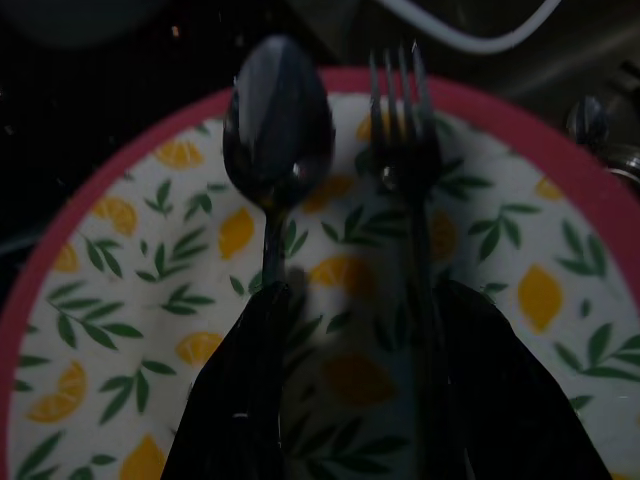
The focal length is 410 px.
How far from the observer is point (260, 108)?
15.6cm

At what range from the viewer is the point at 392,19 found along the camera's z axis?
0.919 feet

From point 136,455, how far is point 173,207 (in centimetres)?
8.5

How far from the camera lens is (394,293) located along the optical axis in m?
0.139

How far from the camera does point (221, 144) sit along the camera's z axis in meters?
0.165

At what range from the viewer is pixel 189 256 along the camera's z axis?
151 mm

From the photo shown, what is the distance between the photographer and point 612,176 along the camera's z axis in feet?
0.452

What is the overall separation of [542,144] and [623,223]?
3.7cm

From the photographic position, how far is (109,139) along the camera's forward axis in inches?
7.66

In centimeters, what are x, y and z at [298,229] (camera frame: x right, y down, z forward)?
(-1.0, -0.3, 15.2)

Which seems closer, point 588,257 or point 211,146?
point 588,257

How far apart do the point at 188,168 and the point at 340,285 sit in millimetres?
77

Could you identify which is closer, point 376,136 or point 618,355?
point 618,355

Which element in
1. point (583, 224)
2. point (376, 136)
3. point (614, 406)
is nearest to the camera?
point (614, 406)

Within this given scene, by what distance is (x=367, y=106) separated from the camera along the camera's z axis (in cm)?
16.3

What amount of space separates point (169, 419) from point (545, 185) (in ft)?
0.485

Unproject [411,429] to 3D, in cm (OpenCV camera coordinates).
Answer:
(2.5, 5.7, 12.2)
